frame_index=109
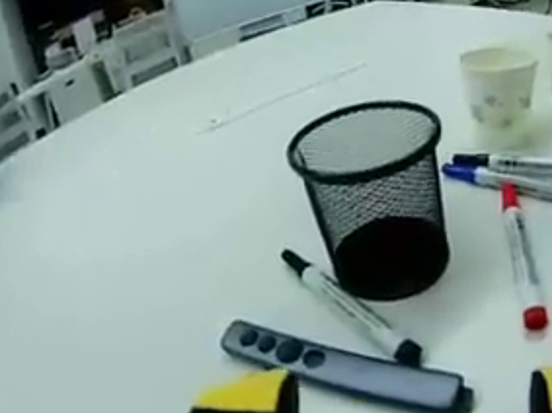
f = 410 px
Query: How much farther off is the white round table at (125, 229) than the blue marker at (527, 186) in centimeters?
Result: 17.4 cm.
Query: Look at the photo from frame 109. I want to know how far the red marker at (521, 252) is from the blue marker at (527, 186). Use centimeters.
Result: 7.6 cm or so.
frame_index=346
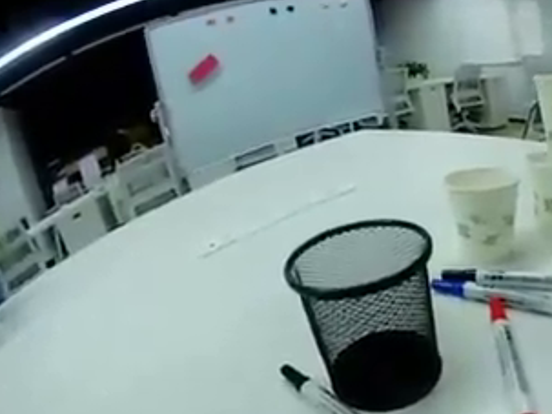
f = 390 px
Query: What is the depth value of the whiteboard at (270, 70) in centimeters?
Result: That's 140.8 cm.
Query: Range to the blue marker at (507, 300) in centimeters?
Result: Roughly 26.0 cm from the viewpoint.
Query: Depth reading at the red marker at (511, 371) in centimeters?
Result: Close to 18.9 cm.
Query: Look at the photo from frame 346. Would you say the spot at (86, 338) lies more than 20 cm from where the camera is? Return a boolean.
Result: True
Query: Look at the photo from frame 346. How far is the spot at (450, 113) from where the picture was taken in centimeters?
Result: 414.4 cm, roughly.
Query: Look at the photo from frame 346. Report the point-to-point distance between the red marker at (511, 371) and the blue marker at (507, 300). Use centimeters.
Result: 8.6 cm or so.
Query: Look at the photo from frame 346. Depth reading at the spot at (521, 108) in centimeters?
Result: I'd estimate 393.4 cm.
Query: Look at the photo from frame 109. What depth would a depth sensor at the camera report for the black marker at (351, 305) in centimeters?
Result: Its depth is about 23.9 cm.
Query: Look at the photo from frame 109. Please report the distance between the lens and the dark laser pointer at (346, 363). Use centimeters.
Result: It's 20.8 cm away.
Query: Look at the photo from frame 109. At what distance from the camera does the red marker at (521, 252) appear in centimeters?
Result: I'd say 22.2 cm.
